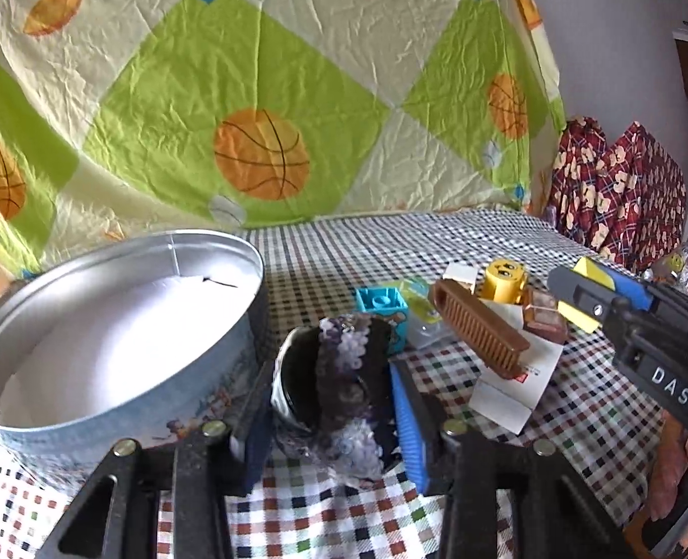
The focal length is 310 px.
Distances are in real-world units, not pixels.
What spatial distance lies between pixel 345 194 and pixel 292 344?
46.8cm

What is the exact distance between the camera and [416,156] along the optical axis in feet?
1.790

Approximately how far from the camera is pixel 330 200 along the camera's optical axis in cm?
53.5

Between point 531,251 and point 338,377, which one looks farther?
point 531,251

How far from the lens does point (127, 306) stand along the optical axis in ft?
0.865

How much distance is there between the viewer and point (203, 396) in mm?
121

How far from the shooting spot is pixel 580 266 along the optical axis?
0.143m

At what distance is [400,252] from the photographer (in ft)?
1.344

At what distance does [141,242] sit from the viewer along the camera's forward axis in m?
0.286

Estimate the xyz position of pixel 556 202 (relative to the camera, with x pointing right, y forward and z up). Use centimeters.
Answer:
(59.9, 69.7, 22.3)

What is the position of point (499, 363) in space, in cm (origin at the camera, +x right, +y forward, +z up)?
(9.3, 16.2, -4.9)

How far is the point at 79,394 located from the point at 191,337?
0.109 metres

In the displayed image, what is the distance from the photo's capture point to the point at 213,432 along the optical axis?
72 mm

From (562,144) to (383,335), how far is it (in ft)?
3.005

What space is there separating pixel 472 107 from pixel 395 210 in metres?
0.291

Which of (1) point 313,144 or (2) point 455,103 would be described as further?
(2) point 455,103

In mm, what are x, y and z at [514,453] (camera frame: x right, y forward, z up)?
(49, 67, -48)

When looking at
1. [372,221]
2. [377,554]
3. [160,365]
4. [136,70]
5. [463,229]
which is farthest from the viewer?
[372,221]

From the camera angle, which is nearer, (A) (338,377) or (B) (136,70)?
(A) (338,377)

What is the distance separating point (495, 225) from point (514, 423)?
47.6 cm

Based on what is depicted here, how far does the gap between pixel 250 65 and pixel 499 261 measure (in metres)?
0.449

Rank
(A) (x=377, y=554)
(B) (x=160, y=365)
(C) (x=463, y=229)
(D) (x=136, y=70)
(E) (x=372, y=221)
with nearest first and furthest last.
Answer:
1. (A) (x=377, y=554)
2. (B) (x=160, y=365)
3. (D) (x=136, y=70)
4. (C) (x=463, y=229)
5. (E) (x=372, y=221)

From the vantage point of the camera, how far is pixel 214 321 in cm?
25.0
